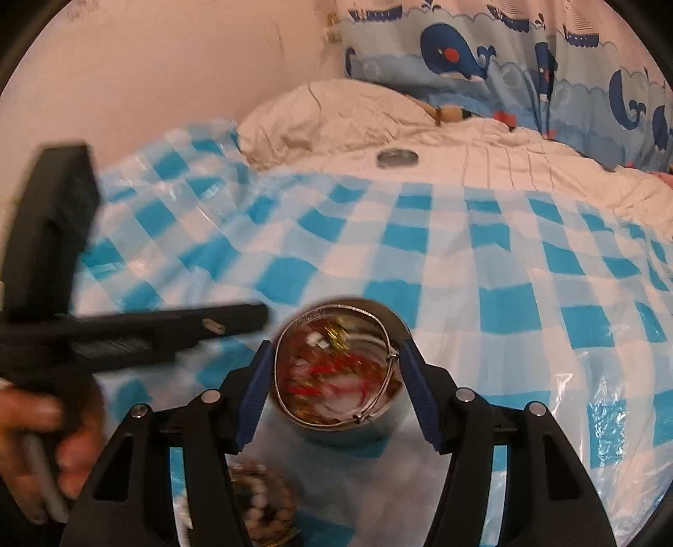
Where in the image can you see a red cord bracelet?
(332,370)

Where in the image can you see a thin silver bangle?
(286, 404)

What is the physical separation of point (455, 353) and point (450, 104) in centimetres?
92.2

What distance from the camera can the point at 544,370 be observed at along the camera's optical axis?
13.2 cm

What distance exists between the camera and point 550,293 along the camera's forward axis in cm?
20.5

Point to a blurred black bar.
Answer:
(160,332)

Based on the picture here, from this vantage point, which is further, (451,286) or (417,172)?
(417,172)

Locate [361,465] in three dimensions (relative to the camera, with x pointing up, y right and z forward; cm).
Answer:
(-11.9, 1.5, 13.7)

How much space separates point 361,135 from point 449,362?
0.708 m

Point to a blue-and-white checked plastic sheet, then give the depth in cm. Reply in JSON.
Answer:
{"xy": [462, 261], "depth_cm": 25.4}

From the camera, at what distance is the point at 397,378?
139mm

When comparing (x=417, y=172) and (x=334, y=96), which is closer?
(x=417, y=172)

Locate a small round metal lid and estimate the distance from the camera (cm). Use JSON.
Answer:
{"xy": [396, 157], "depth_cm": 55.7}

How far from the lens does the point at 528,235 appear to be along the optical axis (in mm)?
267

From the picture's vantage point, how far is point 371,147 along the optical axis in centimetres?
66.6

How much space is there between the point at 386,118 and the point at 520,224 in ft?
2.169

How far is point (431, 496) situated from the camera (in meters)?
0.108

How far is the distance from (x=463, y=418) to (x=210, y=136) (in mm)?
607

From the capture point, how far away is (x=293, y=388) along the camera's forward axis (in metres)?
0.171

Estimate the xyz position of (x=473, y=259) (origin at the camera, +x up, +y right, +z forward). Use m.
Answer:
(0.024, 0.145, 0.249)

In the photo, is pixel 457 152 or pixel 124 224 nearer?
pixel 124 224

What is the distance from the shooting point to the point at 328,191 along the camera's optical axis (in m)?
0.411
